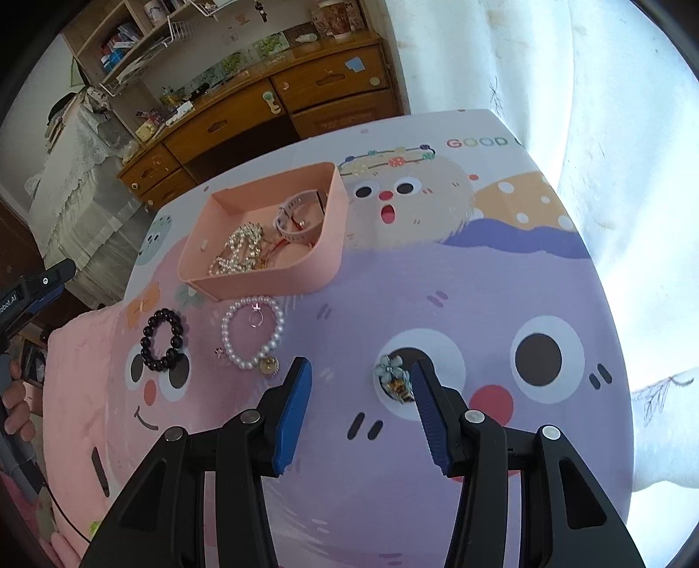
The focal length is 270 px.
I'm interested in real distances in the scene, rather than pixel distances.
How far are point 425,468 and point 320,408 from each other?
3.54 inches

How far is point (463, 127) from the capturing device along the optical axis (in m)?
0.289

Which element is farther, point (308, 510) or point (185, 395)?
point (185, 395)

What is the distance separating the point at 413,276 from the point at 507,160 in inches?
7.58

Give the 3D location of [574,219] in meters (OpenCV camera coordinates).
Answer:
(0.208, -0.080, 0.193)

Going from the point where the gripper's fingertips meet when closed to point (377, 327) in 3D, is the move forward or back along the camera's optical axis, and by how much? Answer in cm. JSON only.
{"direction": "forward", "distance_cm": 7.8}

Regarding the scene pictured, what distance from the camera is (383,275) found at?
225mm

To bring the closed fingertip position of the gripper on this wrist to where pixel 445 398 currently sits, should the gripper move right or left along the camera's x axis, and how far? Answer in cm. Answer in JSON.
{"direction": "right", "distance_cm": 2.8}

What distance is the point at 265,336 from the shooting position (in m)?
0.229

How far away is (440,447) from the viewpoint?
0.239ft

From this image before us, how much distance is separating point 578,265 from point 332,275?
224 millimetres

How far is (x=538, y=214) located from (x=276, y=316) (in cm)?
26.6

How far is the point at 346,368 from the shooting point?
0.655ft

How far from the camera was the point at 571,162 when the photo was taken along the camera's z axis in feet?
0.531

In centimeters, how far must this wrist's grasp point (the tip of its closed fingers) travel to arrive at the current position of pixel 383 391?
6.4

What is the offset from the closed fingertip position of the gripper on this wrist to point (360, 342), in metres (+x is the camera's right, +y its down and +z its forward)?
(-0.002, -0.004, 0.076)

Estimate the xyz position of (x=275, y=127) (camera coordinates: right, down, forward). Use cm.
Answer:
(-29.1, -57.8, 72.5)

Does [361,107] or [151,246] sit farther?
[361,107]

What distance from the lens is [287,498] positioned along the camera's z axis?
0.541ft

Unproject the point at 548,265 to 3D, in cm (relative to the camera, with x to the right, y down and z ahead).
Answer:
(15.9, -3.0, 18.9)

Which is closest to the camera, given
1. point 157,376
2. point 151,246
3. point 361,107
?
point 157,376

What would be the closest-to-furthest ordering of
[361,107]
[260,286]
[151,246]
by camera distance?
1. [260,286]
2. [151,246]
3. [361,107]

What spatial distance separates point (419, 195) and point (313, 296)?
0.477 feet

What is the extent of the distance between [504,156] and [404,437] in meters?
0.310

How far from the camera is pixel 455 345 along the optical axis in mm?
186

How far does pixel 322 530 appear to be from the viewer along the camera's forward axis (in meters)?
0.148

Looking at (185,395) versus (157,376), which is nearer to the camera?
(185,395)
